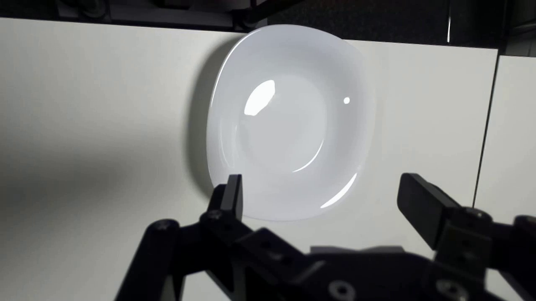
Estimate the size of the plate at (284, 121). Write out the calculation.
Actual size: about 21.9 cm
Opposite edges: (272, 220), (307, 27)
Size in pixels = sqrt((307 - 272)^2 + (220 - 27)^2) = 196 px
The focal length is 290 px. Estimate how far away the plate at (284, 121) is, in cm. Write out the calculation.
Distance = focal length * actual size / size in pixels = 290 * 21.9 / 196 = 32.4 cm
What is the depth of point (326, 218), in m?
0.410
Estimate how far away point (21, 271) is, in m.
0.267
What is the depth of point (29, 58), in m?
0.237
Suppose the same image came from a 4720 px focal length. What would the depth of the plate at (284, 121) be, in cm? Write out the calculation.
Distance = focal length * actual size / size in pixels = 4720 * 21.9 / 196 = 527.4 cm
